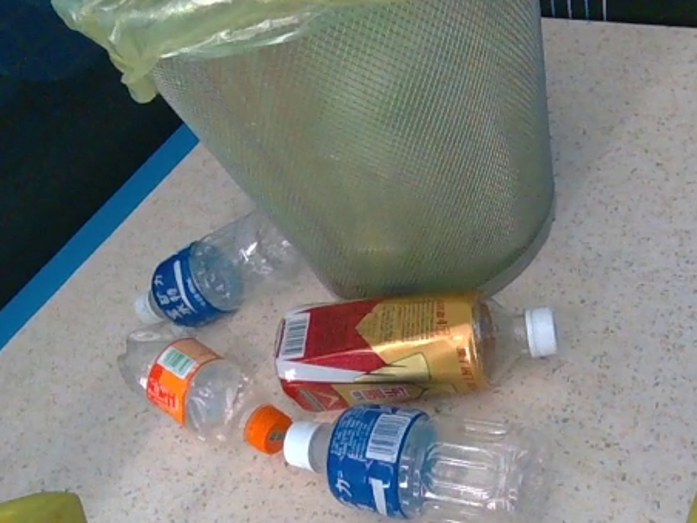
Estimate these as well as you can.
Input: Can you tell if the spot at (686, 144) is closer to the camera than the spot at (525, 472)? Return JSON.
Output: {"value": false}
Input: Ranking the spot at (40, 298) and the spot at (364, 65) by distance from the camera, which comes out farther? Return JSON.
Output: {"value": "spot at (40, 298)"}
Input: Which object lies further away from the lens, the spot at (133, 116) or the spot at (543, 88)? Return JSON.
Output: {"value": "spot at (133, 116)"}
